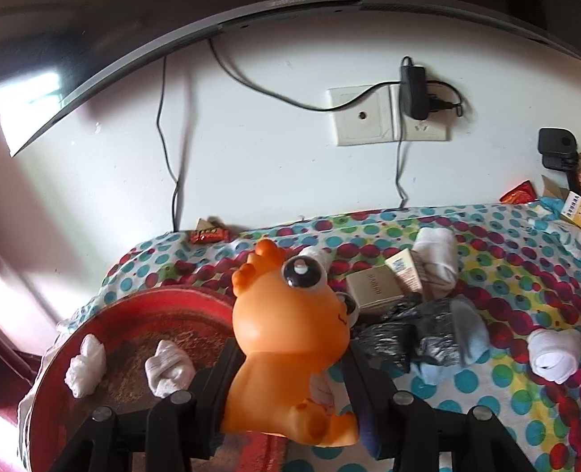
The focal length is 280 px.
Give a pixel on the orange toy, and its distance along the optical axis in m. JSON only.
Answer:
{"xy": [291, 343], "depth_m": 0.083}

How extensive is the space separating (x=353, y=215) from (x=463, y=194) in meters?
0.203

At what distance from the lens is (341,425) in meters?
0.065

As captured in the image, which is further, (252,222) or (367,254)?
(252,222)

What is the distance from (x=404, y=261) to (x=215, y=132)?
30.8 cm

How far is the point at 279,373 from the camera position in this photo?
3.02 inches

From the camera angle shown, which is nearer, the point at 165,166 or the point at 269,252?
the point at 269,252

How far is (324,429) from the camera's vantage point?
6.2cm

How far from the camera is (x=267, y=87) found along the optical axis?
0.337 m

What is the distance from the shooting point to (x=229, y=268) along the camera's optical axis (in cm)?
38.0

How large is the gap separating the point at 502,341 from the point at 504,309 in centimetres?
4.5

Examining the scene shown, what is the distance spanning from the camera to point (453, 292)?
0.875 ft

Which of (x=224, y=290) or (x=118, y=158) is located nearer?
(x=224, y=290)

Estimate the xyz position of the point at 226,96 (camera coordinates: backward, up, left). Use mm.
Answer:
(-344, 198, 87)

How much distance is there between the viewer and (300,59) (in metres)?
0.313

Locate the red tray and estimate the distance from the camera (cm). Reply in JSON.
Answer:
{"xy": [126, 320], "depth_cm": 30.8}

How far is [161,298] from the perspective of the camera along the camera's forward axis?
1.018 ft

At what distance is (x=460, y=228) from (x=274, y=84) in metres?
0.335

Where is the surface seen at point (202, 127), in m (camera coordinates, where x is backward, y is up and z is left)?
(-0.370, 0.163, 0.127)
